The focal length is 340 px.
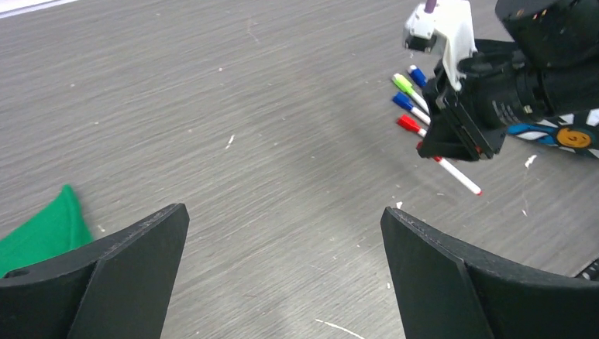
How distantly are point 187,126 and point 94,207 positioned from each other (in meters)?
0.150

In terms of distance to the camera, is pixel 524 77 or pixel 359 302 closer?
pixel 524 77

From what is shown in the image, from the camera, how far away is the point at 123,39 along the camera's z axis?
48.9cm

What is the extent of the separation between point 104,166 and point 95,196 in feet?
0.135

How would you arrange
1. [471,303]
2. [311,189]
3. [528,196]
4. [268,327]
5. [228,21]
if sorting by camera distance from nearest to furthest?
[471,303], [268,327], [311,189], [528,196], [228,21]

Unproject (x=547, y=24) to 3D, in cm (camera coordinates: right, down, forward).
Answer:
(16.1, -9.4, 22.3)

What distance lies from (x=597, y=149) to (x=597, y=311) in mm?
585

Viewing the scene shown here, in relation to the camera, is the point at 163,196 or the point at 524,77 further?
the point at 163,196

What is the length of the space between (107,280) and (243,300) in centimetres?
31.0

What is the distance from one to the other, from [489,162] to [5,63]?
2.292 feet

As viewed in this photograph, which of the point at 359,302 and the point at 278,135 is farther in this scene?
the point at 278,135

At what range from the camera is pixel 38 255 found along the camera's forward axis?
337 millimetres

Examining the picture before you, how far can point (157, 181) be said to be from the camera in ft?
1.341

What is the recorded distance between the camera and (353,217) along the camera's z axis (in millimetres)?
431

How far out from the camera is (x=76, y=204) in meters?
0.367

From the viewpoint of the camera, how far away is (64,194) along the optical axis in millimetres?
373

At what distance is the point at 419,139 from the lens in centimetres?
49.8

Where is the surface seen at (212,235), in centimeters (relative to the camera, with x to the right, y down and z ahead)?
(-10.3, 7.9, 39.2)

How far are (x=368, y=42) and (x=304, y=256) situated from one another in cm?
37.2

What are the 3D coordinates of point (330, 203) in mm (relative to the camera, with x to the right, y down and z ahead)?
(39, 44, 434)

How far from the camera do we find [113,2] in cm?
51.5

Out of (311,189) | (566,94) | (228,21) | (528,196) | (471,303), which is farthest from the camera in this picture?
(228,21)

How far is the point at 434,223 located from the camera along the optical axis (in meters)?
0.445
